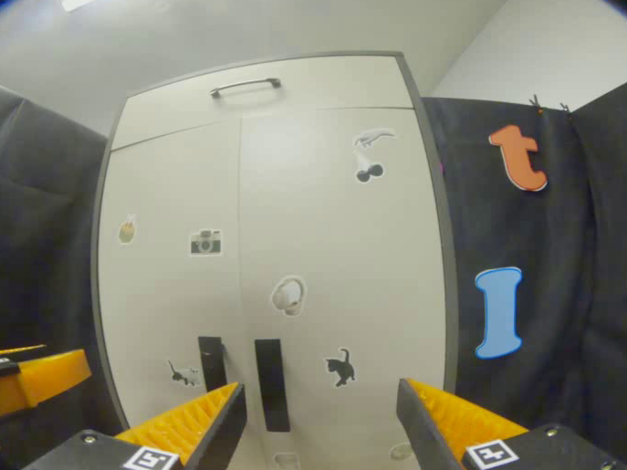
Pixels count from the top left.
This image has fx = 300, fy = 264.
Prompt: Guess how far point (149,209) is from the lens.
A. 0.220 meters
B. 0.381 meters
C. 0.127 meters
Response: B

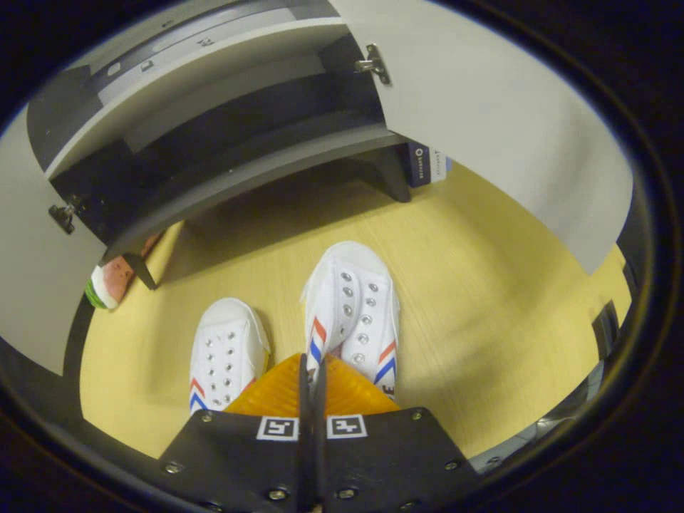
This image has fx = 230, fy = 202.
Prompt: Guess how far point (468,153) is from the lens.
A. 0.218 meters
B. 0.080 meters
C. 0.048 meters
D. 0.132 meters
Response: D

